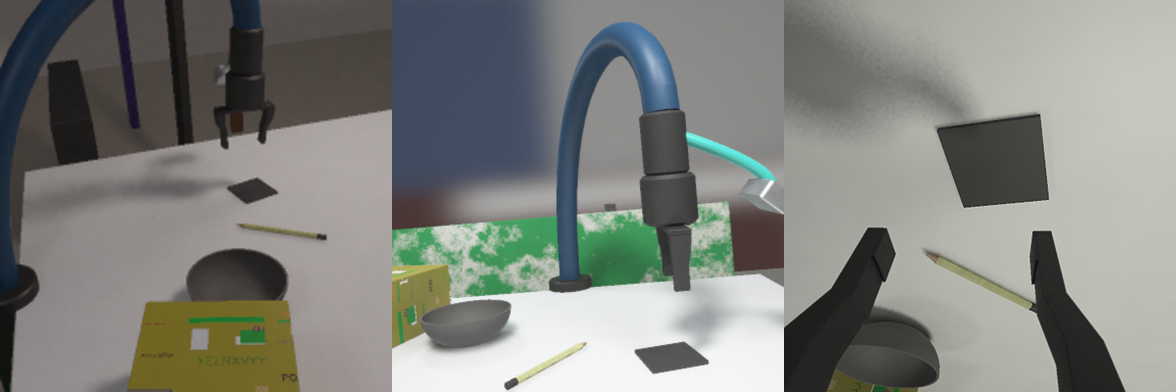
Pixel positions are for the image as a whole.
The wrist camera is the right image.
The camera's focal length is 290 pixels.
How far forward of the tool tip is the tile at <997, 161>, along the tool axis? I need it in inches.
3.2 inches.
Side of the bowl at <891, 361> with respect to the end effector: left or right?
My answer: left.
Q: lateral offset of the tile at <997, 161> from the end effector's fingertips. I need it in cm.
Probably 1.3 centimetres right.
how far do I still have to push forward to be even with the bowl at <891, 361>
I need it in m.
About 0.072 metres along the axis.
